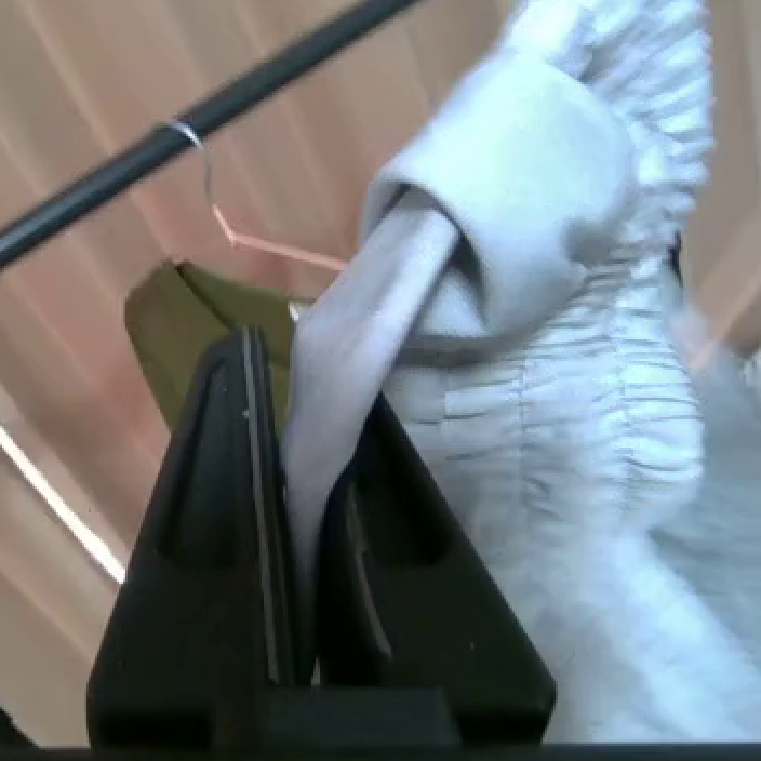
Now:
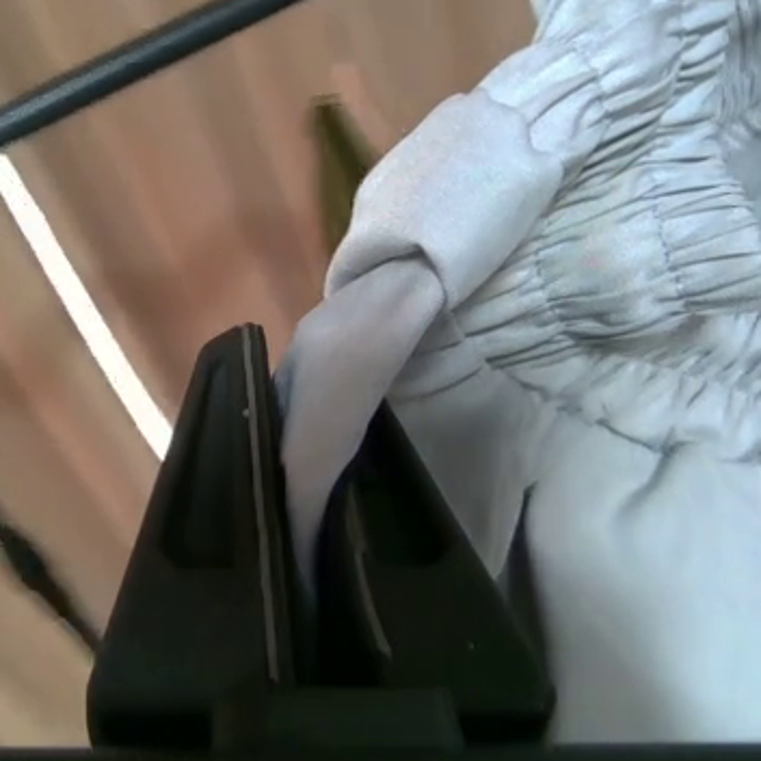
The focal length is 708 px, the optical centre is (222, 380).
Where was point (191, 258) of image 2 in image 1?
[113, 385]
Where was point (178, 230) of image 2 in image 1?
[96, 361]
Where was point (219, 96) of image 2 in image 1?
[115, 237]
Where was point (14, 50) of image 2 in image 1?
out of view
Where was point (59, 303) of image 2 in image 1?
out of view
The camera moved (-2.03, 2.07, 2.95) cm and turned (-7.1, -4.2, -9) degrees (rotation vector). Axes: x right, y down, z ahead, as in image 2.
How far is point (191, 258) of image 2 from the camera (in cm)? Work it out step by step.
Same point in image 1: (113, 385)
Lens distortion: small
Corrected for the turn = (113, 385) rotated by (7.1, 4.2, 9) degrees = (172, 284)
Parallax in y = 284 - 258 = 26 px
Pixels from centre = 284 - 380 = -96 px
Depth = (focal length × move down - pixels from centre × move ahead) / parallax = (708 × 2.07 - (-96) × 2.95) / 26 = (1465.56 - (-283.2)) / 26 = 1748.76 / 26 = 67.3 cm
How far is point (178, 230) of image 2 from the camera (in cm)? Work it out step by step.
Same point in image 1: (96, 361)
Lens distortion: small
Corrected for the turn = (96, 361) rotated by (7.1, 4.2, 9) degrees = (159, 258)
Parallax in y = 258 - 230 = 28 px
Pixels from centre = 258 - 380 = -122 px
Depth = (focal length × move down - pixels from centre × move ahead) / parallax = (708 × 2.07 - (-122) × 2.95) / 28 = (1465.56 - (-359.9)) / 28 = 1825.46 / 28 = 65.2 cm
